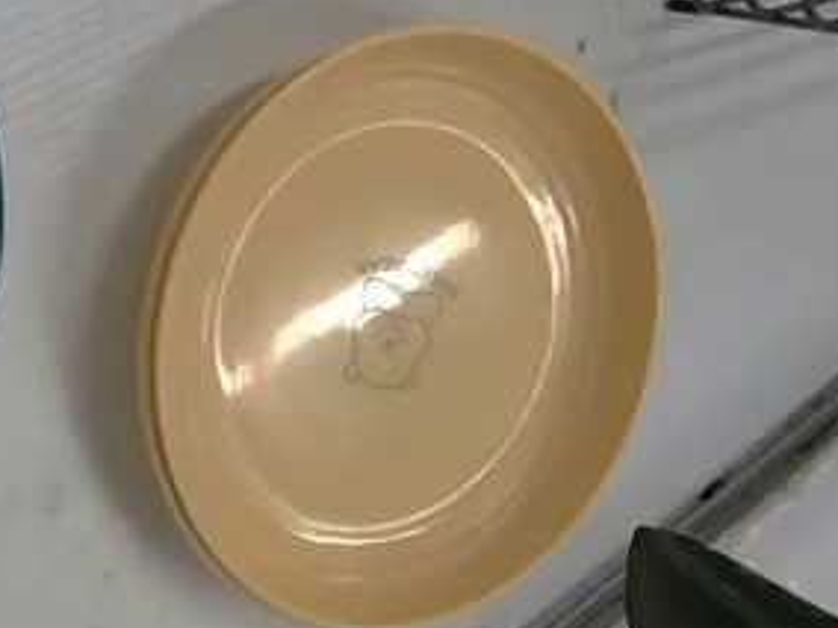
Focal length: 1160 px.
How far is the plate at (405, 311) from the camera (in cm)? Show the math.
Actual size ≈ 19.6 cm
Opposite edges: (404, 30), (404, 623)
Size in pixels = 623 − 30 = 593 px
Depth = focal length × actual size ÷ size in pixels = 1160 × 19.6 ÷ 593 = 38.3 cm
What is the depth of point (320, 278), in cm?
37.1
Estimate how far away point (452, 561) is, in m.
0.419
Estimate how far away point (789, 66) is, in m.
0.496
